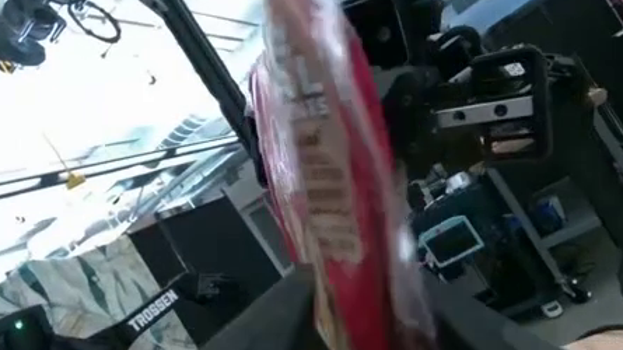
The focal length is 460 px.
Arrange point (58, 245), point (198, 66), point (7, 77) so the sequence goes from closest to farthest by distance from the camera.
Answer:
point (198, 66) → point (7, 77) → point (58, 245)

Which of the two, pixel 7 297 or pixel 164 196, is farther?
pixel 164 196

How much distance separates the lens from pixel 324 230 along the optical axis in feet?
0.29

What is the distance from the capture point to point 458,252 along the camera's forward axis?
2.58 meters

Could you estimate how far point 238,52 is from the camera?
441.3 cm

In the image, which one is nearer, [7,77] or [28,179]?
[7,77]

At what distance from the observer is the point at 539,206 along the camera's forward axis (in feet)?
9.04

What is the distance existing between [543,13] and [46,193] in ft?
15.13

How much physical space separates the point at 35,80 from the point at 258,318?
3652 millimetres

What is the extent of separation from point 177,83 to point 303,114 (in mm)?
4427

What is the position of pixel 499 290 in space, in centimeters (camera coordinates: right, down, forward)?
(113.5, 70.0, 269.8)

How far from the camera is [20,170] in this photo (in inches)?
141.23

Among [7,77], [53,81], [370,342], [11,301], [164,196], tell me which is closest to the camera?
[370,342]

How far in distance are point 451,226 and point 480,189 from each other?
0.901ft

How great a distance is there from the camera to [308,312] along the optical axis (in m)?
0.08

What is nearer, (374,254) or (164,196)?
(374,254)

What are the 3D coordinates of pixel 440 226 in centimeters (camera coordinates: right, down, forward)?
(74.3, 29.8, 260.2)

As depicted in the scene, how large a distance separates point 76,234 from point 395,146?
175.74 inches

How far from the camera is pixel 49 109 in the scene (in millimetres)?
3394

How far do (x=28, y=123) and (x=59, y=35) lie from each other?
2.716ft

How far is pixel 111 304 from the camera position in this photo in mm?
2284

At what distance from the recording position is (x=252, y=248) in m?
3.42

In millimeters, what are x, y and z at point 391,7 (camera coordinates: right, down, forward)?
(45, -94, 262)
